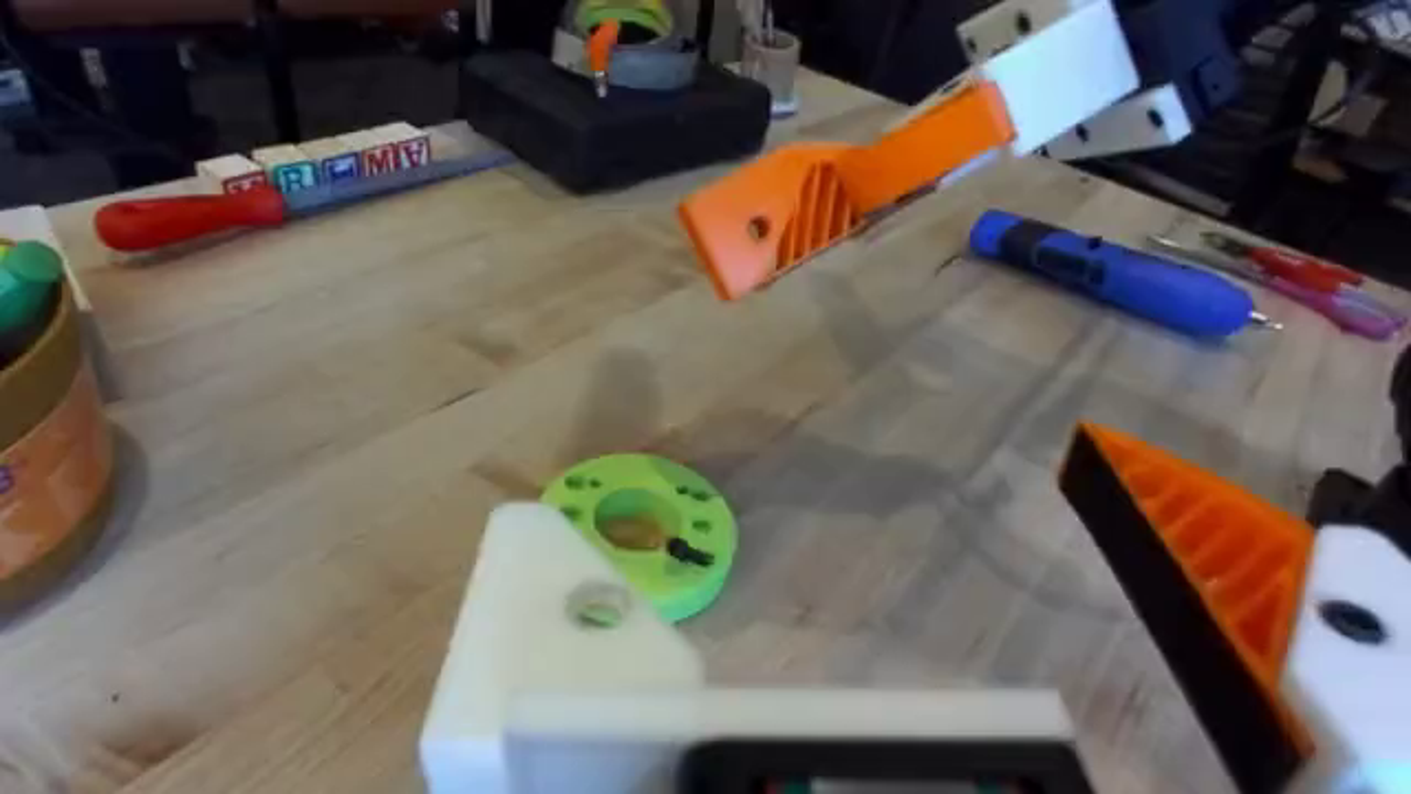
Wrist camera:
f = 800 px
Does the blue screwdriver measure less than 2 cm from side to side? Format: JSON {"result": false}
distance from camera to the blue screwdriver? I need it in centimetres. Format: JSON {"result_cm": 60.4}
